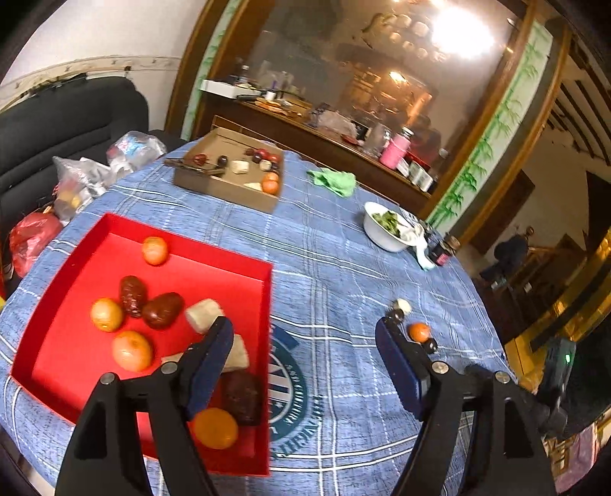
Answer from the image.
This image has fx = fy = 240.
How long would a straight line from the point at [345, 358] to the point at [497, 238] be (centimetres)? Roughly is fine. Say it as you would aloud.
Five hundred eleven centimetres
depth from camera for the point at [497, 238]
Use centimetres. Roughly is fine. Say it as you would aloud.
Three hundred fifty-seven centimetres
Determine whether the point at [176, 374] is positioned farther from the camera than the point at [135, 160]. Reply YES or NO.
NO
